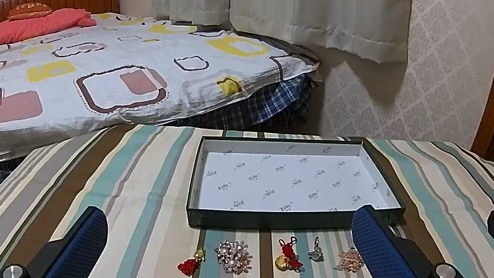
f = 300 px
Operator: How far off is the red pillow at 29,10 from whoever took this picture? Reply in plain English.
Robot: Estimated at 175.5 cm.
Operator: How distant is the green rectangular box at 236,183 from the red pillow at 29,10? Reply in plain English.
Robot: About 221.7 cm, straight-line.
